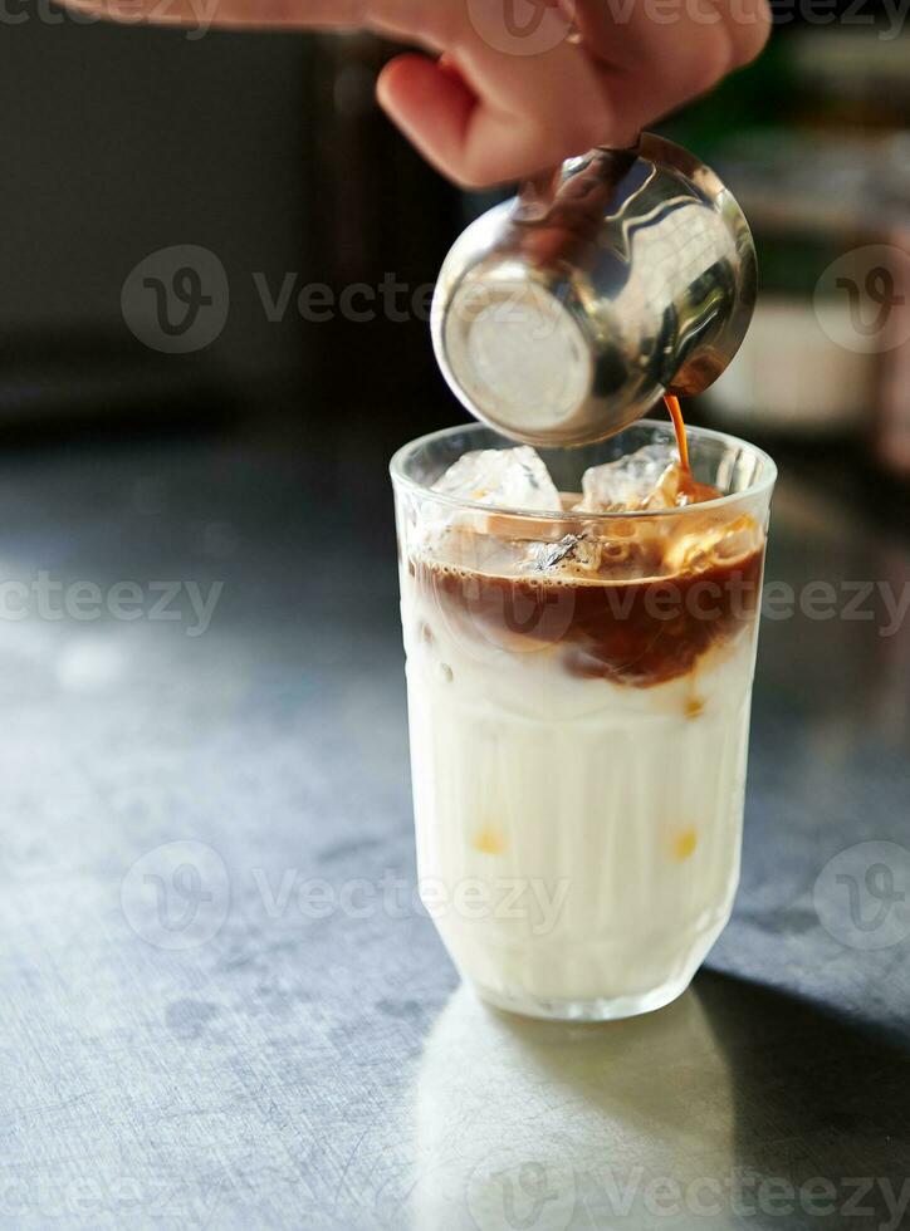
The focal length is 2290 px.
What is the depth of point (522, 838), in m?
0.50
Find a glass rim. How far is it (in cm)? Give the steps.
Location: (588, 516)
Edge pixels: (389, 471), (773, 479)
Apparent size = √((773 - 389)² + (479 - 471)²) = 384 px
Physical size ≈ 8.4 cm
Depth = focal length × physical size / apparent size = 2290 × 8.4 / 384 = 50.1 cm
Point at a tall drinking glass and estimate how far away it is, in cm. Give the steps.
Location: (582, 722)
Edge pixels: (577, 1014), (582, 451)
Apparent size = √((582 - 577)² + (1014 - 451)²) = 563 px
Physical size ≈ 12.2 cm
Depth = focal length × physical size / apparent size = 2290 × 12.2 / 563 = 49.6 cm
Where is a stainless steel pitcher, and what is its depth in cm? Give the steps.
Location: (596, 297)
Edge pixels: (453, 390), (737, 206)
Apparent size = √((737 - 453)² + (390 - 206)²) = 338 px
Physical size ≈ 6.7 cm
Depth = focal length × physical size / apparent size = 2290 × 6.7 / 338 = 45.4 cm
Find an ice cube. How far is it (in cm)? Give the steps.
Location: (502, 480)
Edge pixels: (445, 472), (554, 486)
Apparent size = √((554 - 445)² + (486 - 472)²) = 110 px
Physical size ≈ 2.5 cm
Depth = focal length × physical size / apparent size = 2290 × 2.5 / 110 = 52.0 cm
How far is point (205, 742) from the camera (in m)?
0.65
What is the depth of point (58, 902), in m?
0.56
